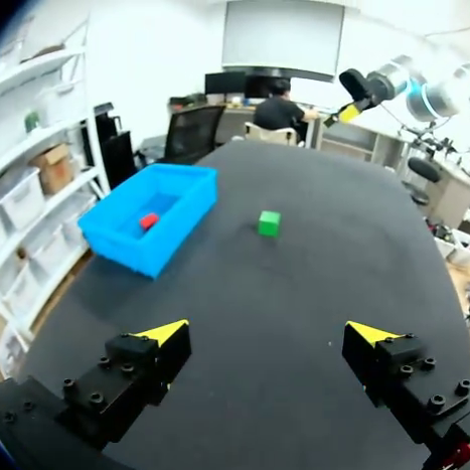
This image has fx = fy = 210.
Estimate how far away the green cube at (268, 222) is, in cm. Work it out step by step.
Real size ≈ 4.2 cm
Endpoints: (267, 236), (270, 211)
Size in the image = √((270 - 267)² + (236 - 211)²) = 25 px
Distance from the camera = focal length × real size / size in the image = 210 × 4.2 / 25 = 35.3 cm
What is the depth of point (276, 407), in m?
0.165
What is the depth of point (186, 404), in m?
0.155
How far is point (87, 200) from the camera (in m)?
1.047
